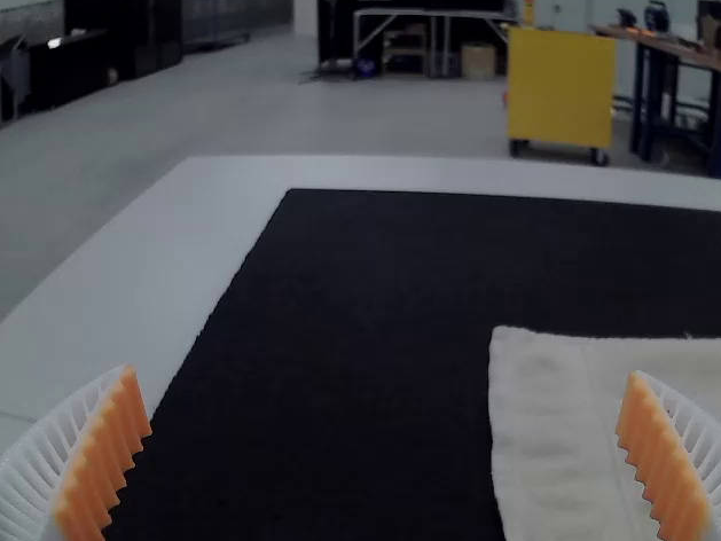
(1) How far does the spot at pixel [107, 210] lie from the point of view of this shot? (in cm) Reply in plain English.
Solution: In this image, the depth of the spot at pixel [107, 210] is roughly 312.4cm.
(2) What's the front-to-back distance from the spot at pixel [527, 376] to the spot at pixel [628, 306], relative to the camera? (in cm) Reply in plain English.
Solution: The spot at pixel [628, 306] sits deeper in the scene than the spot at pixel [527, 376], by 9.9cm.
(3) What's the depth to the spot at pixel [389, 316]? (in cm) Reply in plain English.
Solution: In this image, the depth of the spot at pixel [389, 316] is roughly 56.5cm.
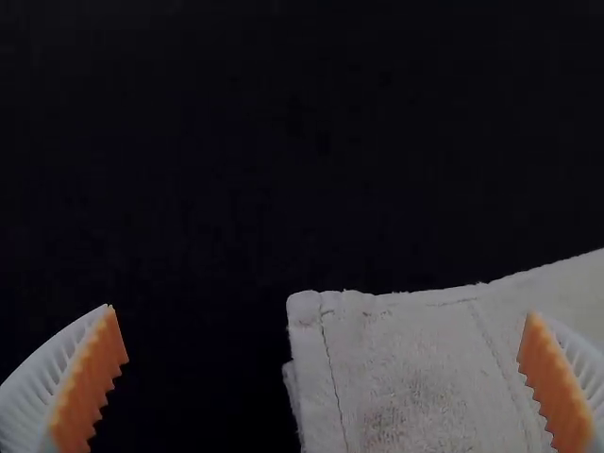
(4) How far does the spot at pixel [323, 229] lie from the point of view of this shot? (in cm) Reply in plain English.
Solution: In this image, the depth of the spot at pixel [323, 229] is roughly 24.5cm.
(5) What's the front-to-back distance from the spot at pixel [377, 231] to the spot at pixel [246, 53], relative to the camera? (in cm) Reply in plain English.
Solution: The spot at pixel [246, 53] sits deeper in the scene than the spot at pixel [377, 231], by 5.9cm.
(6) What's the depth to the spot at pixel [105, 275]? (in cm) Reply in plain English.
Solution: In this image, the depth of the spot at pixel [105, 275] is roughly 22.2cm.
